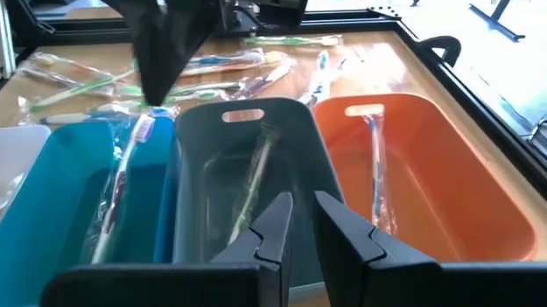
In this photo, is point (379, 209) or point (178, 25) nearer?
point (178, 25)

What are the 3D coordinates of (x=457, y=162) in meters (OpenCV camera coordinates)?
(0.188, 0.009, 0.284)

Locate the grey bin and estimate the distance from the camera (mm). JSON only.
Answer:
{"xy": [252, 184], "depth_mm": 308}

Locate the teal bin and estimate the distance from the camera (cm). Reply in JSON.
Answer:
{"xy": [66, 184], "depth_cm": 30.9}

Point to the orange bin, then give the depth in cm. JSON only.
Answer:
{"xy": [423, 179], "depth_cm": 32.9}

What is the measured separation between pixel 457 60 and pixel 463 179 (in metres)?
0.357

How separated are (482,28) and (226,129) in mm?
3162

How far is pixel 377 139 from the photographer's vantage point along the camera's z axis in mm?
313

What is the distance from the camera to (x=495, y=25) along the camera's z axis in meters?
2.560

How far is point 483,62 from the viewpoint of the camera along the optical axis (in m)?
2.146

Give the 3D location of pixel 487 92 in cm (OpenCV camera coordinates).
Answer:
(145.8, -41.6, 188.0)

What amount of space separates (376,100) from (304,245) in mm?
185

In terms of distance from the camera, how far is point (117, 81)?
453 mm

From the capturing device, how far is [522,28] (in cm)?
250.6

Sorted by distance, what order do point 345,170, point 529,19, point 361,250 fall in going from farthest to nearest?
point 529,19
point 345,170
point 361,250

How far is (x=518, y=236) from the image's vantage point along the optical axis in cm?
21.9

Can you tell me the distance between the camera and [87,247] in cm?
27.2

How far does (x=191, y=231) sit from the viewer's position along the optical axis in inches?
10.90

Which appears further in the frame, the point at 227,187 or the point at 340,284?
the point at 227,187

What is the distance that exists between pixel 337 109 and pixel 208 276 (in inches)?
12.36
